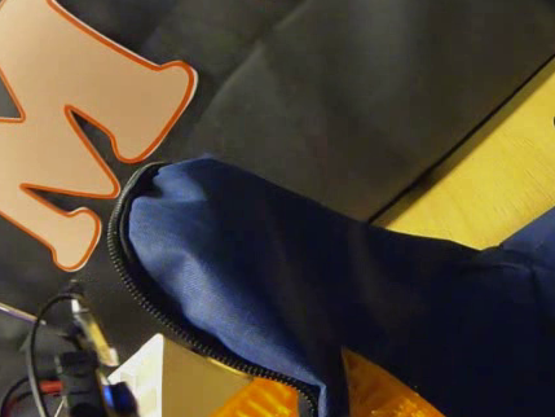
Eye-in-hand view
nearer item, the point at (334, 298) vs the point at (353, 4): the point at (334, 298)
nearer item, the point at (220, 154) vs the point at (233, 20): the point at (233, 20)
the point at (163, 90) distance from viewpoint: 48.9 cm
